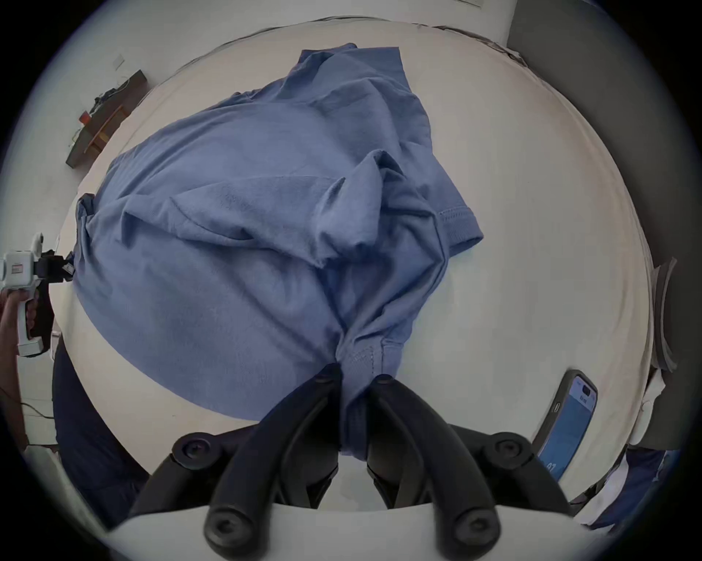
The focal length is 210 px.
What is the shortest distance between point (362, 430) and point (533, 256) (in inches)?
6.57

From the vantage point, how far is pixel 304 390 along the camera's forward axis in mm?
80

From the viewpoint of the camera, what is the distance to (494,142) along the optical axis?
14.2 centimetres

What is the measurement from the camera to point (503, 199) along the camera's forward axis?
129 mm

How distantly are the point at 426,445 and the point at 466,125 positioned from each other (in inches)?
9.76

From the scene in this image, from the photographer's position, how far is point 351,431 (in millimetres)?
83

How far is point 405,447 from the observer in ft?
0.170

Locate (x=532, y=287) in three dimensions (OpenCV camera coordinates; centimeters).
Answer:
(13.5, 0.5, 11.6)

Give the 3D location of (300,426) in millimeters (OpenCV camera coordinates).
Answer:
(-17, 50, 59)

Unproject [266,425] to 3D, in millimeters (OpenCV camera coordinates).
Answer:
(-29, 50, 57)

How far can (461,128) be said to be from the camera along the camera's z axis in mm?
148

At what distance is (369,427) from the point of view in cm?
8.0

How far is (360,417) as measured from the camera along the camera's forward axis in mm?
83

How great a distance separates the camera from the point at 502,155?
0.138 meters

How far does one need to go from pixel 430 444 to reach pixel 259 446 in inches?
2.05

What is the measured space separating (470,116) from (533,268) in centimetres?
17.2
